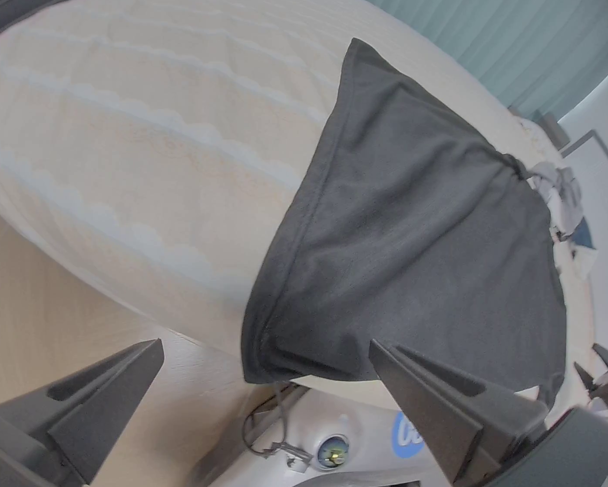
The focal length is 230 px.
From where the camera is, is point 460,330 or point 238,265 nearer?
point 238,265

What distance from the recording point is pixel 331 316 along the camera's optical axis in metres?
0.121

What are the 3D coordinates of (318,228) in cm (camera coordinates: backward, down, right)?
(-13.7, -0.9, 0.9)

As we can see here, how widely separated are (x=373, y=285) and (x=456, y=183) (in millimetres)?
171

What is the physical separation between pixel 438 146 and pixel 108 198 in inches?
12.26

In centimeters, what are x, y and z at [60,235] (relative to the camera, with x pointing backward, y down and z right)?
(-8.8, -0.3, -14.5)

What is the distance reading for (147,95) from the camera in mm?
116

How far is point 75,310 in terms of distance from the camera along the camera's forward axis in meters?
0.325

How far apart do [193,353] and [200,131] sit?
490mm

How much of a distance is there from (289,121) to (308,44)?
0.566 ft

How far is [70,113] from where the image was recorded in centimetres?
9.0

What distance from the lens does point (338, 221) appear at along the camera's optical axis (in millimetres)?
143

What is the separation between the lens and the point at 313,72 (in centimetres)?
20.1

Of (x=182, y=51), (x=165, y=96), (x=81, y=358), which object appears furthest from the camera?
(x=81, y=358)

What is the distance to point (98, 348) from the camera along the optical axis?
32.6 centimetres

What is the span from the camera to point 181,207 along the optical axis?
108mm

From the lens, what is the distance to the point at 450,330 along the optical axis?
0.493 ft

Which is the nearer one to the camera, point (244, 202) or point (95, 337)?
point (244, 202)

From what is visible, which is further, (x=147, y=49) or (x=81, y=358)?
(x=81, y=358)

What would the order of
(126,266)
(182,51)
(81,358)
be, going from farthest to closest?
(81,358)
(182,51)
(126,266)

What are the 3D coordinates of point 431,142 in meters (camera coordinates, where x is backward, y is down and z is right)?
(-0.230, -0.111, 0.148)

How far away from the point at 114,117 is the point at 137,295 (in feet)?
0.390

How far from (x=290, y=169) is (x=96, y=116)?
0.462 feet
